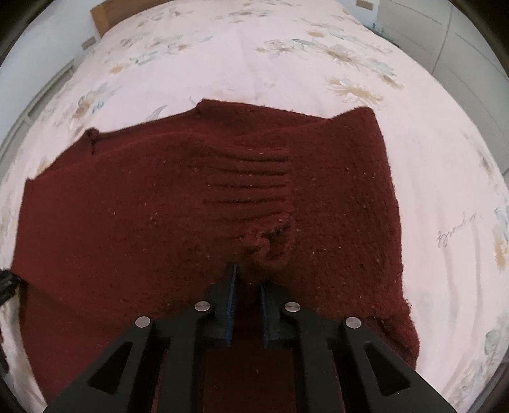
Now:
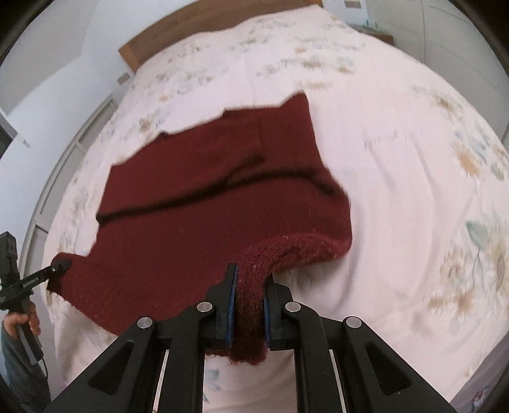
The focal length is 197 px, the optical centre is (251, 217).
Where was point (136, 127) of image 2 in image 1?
[73, 109]
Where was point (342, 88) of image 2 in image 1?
[399, 112]
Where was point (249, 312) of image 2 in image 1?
on the gripper
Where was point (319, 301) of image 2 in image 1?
out of view
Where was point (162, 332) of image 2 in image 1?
on the gripper
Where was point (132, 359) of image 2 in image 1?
on the gripper
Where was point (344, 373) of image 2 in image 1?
on the gripper
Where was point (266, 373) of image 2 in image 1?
out of view
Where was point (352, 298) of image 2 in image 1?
out of view
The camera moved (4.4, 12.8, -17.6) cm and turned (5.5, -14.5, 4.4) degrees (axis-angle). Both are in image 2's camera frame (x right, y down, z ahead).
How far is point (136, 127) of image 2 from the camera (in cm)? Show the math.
Match in image 1: (73, 109)
Lens distortion: too large to triangulate
Depth: about 59.3 cm
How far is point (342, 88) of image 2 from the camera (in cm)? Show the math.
Match in image 1: (399, 112)
Lens distortion: too large to triangulate
Depth: about 32.1 cm
